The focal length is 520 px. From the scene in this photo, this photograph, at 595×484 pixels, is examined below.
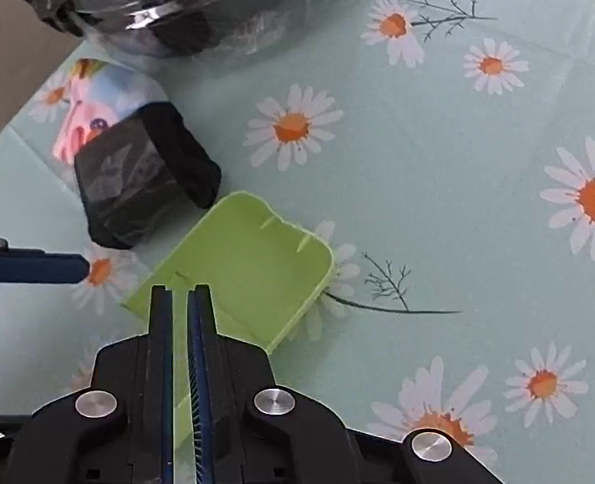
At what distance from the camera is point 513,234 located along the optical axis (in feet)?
0.763

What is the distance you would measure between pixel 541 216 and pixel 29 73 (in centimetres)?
64.2

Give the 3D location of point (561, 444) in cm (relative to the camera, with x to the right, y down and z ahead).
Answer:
(11.6, 8.6, 18.5)

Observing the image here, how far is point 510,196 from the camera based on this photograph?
0.240m

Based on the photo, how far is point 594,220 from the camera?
0.219 meters

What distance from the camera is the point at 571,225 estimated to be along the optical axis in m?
0.223

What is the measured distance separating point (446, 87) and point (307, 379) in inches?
6.89

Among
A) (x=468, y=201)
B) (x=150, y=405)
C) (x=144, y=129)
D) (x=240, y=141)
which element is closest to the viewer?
(x=150, y=405)

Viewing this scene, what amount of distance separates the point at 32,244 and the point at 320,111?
0.730 ft

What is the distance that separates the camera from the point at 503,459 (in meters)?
0.192

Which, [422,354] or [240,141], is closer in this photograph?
[422,354]

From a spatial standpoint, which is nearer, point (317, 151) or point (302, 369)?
point (302, 369)

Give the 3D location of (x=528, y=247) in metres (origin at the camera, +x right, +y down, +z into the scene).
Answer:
(0.111, 0.005, 0.227)

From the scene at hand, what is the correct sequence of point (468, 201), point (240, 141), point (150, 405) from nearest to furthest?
1. point (150, 405)
2. point (468, 201)
3. point (240, 141)

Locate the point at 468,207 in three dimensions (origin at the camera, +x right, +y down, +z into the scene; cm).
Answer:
(8.6, -1.5, 24.6)

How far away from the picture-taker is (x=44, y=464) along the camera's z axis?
0.201ft

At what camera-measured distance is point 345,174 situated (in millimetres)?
278

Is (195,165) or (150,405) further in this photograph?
(195,165)

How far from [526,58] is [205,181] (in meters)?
0.202

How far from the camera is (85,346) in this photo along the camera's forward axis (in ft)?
0.926

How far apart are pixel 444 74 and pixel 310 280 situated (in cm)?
14.4

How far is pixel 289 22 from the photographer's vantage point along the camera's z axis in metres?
0.320

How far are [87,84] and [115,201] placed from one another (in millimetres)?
114
